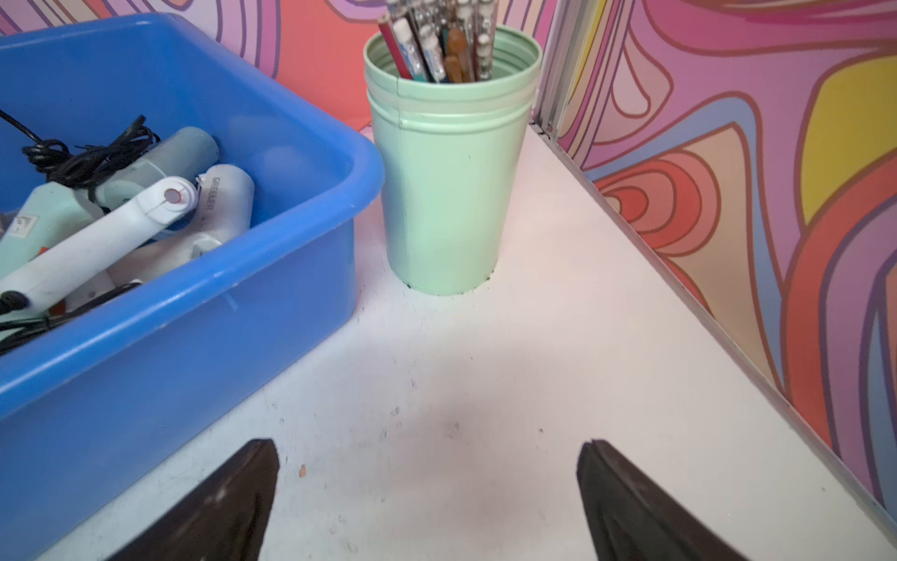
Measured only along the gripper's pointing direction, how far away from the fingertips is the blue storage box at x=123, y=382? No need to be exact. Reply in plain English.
The blue storage box: 33 mm.

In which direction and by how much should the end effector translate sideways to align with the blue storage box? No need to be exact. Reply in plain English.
It's 127 mm left.

